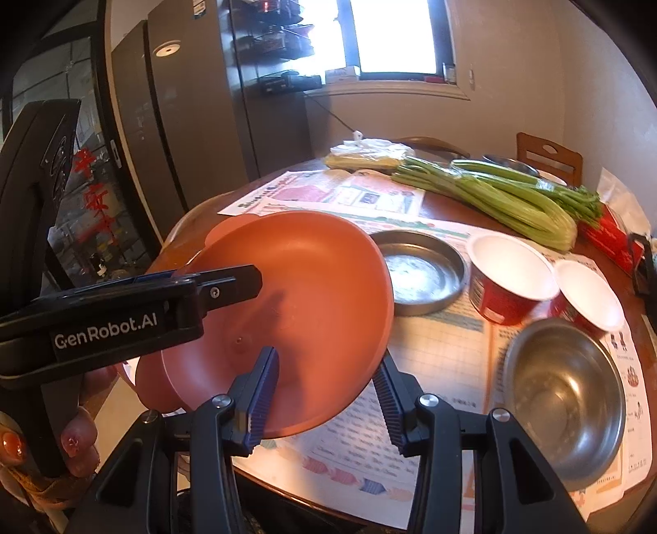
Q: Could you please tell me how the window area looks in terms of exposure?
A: The window is overexposed, so it appears almost pure white.
Q: Is the shallow metal dish at (423, 271) farther from the camera than pixel (327, 140)?
A: No.
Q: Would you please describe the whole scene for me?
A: A black gripper and an orange bowl are in the foreground, over a round wooden table covered with printed paper. On the table there are also metal dishes, red and white paper tubs, and a bunch of long green vegetables. Behind it are a wooden chair, a bright window and a tall dark grey cabinet or fridge.
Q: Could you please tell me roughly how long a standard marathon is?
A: A standard marathon is about 42.2 kilometres long.
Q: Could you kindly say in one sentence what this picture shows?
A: It shows a hand-held black gripper by an orange bowl at a dining table with dishes, paper tubs and green vegetables on it.
